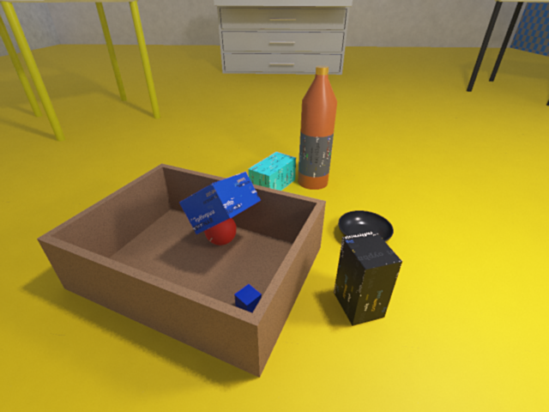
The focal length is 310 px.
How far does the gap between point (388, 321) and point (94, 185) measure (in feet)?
2.72

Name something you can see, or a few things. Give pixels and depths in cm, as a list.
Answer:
- bowl [364, 224]: 72.4 cm
- block [247, 299]: 50.9 cm
- box [220, 202]: 51.4 cm

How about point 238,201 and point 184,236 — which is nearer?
point 238,201

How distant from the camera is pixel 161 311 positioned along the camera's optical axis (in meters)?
0.46

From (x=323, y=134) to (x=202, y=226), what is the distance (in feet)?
1.33

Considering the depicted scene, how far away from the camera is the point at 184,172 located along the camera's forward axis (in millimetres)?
697

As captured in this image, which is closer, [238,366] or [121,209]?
[238,366]

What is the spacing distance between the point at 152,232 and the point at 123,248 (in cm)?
7.1

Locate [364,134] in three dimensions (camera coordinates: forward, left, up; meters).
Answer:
(1.217, -0.356, 0.282)

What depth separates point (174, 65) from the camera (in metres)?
2.41

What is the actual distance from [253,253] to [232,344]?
24.3cm

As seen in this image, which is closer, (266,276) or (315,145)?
(266,276)

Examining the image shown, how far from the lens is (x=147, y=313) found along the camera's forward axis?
479 millimetres

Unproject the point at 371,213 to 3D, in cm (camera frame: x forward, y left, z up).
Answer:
(72.3, -22.7, -1.7)

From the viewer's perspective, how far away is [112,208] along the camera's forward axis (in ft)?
2.01

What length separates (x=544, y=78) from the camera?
6.774ft

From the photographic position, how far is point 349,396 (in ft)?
1.37

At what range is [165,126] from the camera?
128.2cm
